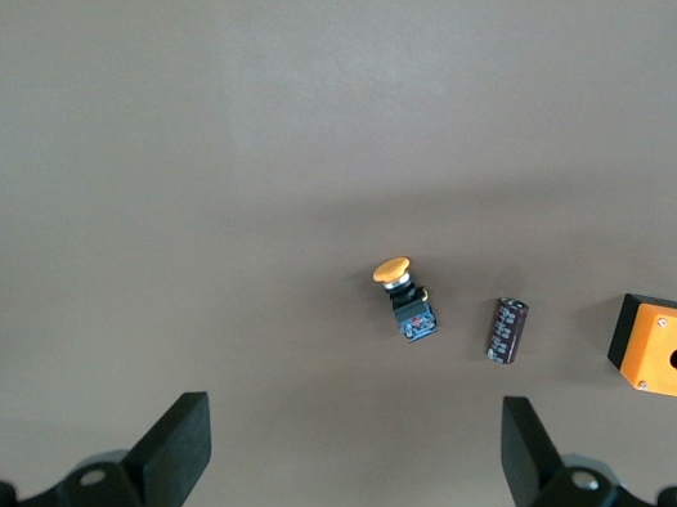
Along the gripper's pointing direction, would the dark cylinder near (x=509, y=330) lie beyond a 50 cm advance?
No.
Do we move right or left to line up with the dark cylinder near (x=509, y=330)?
Confirmed: right.
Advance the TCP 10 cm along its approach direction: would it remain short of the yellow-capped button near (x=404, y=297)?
Yes.
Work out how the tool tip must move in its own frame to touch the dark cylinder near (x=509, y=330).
In the gripper's own frame, the offset from the fingertips to the dark cylinder near (x=509, y=330) is 12.9 cm to the right, 8.1 cm down and 32.4 cm forward.
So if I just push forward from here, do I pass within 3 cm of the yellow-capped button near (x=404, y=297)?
No.
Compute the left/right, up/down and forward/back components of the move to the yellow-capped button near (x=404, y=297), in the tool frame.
Move 2.5 cm to the right, 4.7 cm down and 32.3 cm forward.
